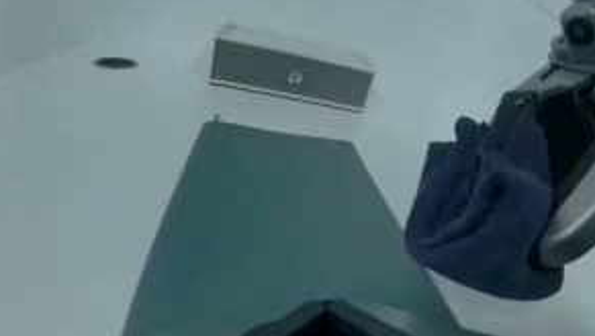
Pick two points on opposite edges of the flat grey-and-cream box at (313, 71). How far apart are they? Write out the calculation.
Actual size ≈ 23.8 cm
Edges: (213, 52), (370, 82)
Size in the image = √((370 − 213)² + (82 − 52)²) = 160 px
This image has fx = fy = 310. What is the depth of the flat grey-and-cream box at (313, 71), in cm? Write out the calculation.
Depth = focal length × actual size / size in the image = 310 × 23.8 / 160 = 46.1 cm
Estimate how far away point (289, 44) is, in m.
0.489
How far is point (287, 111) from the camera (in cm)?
41.3
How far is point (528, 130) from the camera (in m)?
0.129
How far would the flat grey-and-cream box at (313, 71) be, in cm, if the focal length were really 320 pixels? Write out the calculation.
Depth = focal length × actual size / size in the image = 320 × 23.8 / 160 = 47.6 cm
